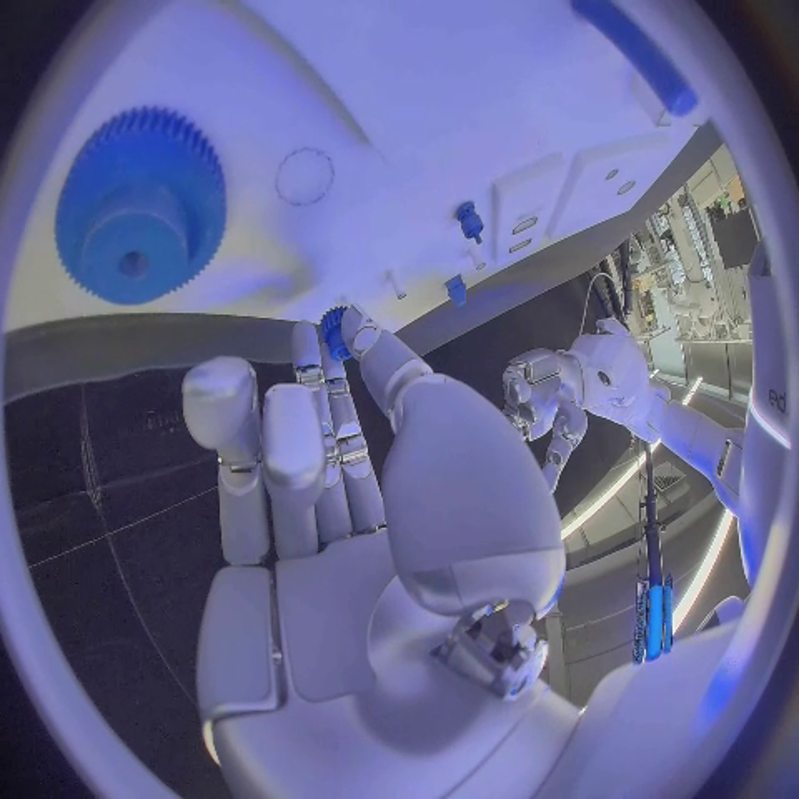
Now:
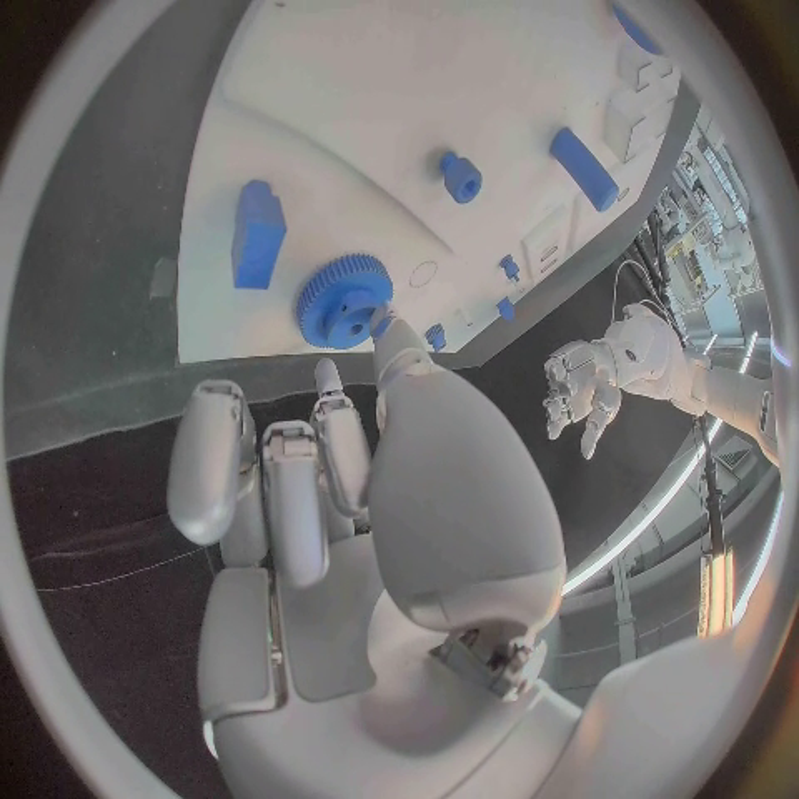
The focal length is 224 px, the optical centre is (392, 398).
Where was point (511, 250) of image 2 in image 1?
[476, 195]
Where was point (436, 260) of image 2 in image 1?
[333, 152]
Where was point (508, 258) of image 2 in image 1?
[469, 207]
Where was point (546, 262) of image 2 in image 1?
[519, 238]
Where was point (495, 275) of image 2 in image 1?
[447, 231]
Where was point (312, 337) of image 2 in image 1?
[84, 282]
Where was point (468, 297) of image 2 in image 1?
[403, 254]
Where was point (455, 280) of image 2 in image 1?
[377, 213]
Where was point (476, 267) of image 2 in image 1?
[417, 200]
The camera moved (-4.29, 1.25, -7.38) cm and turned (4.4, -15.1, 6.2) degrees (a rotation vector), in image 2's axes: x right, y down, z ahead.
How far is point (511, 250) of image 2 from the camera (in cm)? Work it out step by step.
In image 1: (476, 195)
Lens distortion: too large to triangulate
Estimated depth ≈ 17.5 cm
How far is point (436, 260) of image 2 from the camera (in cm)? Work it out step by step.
In image 1: (333, 152)
Lens distortion: too large to triangulate
Estimated depth ≈ 14.6 cm
